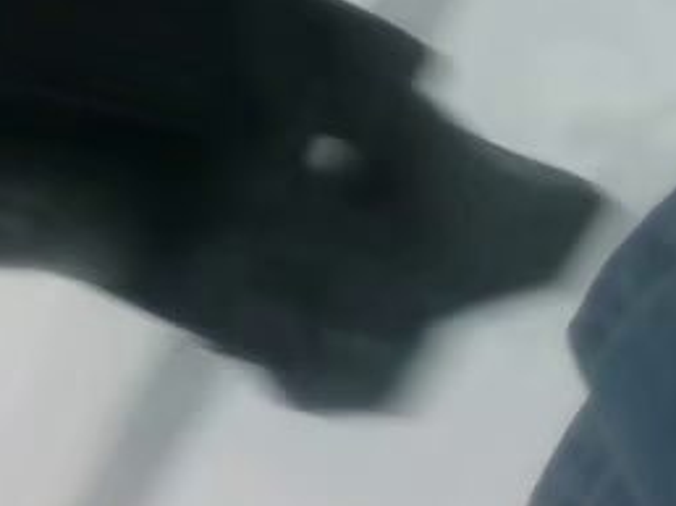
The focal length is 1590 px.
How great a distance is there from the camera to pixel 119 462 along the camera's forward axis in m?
0.580

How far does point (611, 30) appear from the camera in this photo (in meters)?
0.457

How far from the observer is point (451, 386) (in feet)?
1.524

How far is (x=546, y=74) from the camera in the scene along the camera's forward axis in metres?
0.473

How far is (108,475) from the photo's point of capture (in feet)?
1.906

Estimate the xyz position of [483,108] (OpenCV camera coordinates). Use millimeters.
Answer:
(45, -44, 489)

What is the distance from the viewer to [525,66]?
0.480 meters

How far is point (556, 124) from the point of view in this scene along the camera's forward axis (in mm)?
464

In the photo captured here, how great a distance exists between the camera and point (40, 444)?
0.623 metres

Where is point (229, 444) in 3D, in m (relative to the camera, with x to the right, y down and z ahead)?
(-0.036, 0.063, 0.535)

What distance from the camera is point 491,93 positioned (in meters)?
0.488
